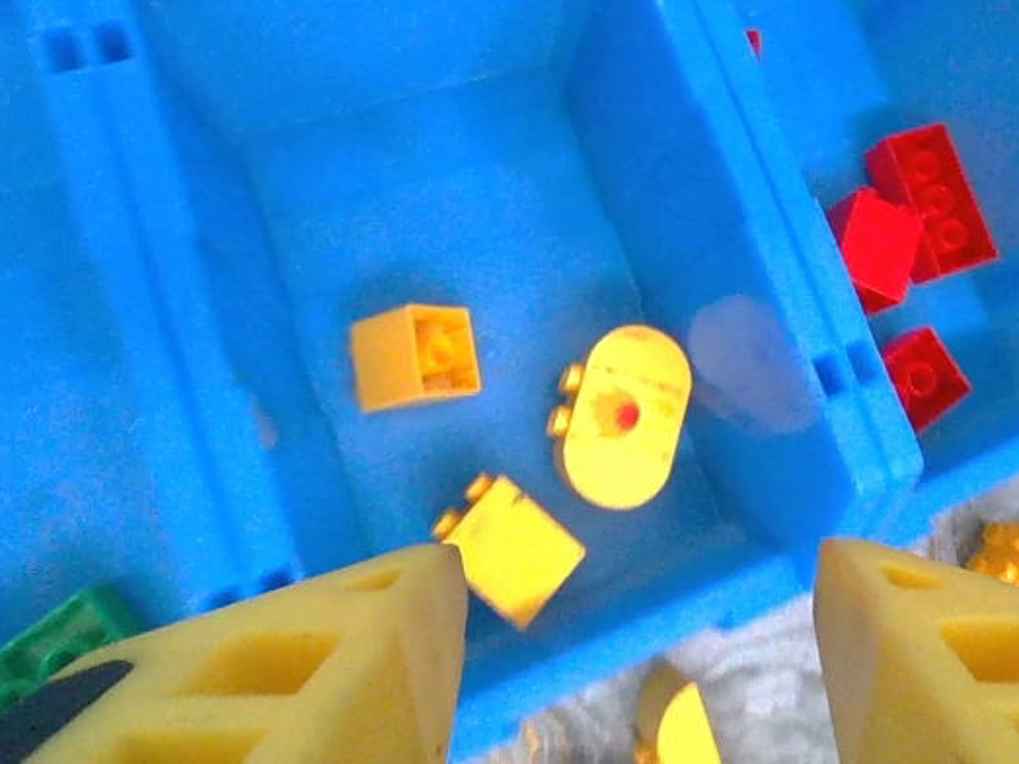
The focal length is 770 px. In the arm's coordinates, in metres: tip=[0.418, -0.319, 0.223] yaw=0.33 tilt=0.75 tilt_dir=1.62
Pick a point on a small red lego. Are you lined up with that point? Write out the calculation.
Small red lego: at (914, 164)
Where the gripper would land if lowered vertically: (511, 534)
Error right in the image ≈ 0.168 m
Error up in the image ≈ 0.153 m
Image right, in the arm's axes = (cos(yaw), sin(yaw)) = (cos(0.33), sin(0.33)) = (0.946, 0.324)
Image up, in the arm's axes = (-sin(yaw), cos(yaw)) = (-0.324, 0.946)
Move = error right × image right + error up × image up = 0.168 × (0.946, 0.324) + 0.153 × (-0.324, 0.946) = (0.109, 0.199) m
New position = tip + move = (0.418, -0.319) + (0.109, 0.199) = (0.527, -0.120) m
Distance to move = √(0.109² + 0.199²) = 0.227 m
Lined up (within 0.02 m)? 0.227 ≥ 0.02, so no
